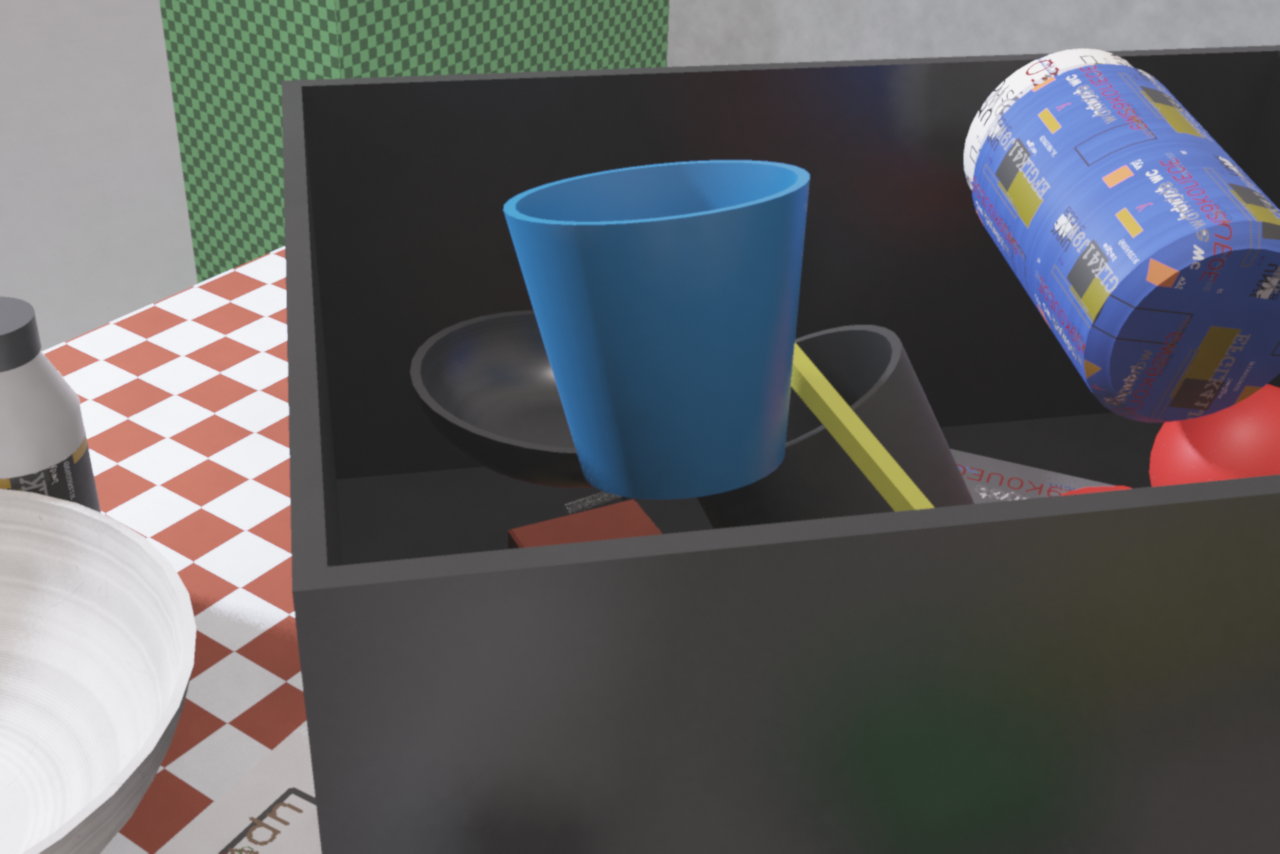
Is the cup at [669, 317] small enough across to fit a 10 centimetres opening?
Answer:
yes
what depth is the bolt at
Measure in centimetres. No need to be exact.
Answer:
60 centimetres or so.
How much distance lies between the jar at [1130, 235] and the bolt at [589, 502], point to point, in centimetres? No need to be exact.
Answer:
Around 24 centimetres.
